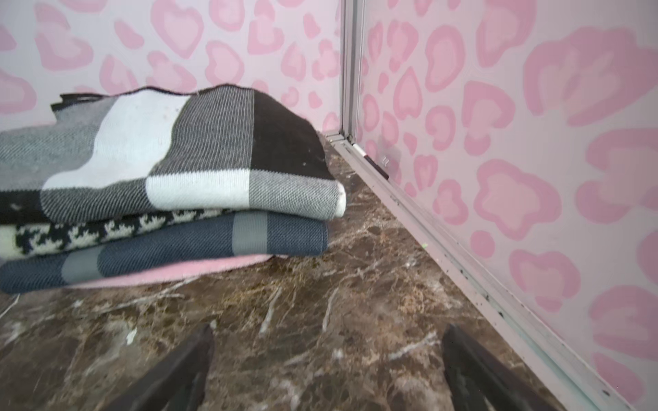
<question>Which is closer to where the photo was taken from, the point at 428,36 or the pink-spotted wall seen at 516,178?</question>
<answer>pink-spotted wall seen at 516,178</answer>
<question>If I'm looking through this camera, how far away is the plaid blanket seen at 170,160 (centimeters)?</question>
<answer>19.7</answer>
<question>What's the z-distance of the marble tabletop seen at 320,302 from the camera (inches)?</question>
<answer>8.6</answer>
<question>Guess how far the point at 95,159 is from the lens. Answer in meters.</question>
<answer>0.218</answer>
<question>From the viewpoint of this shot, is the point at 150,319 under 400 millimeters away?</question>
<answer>Yes</answer>
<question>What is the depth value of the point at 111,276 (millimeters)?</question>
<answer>203</answer>
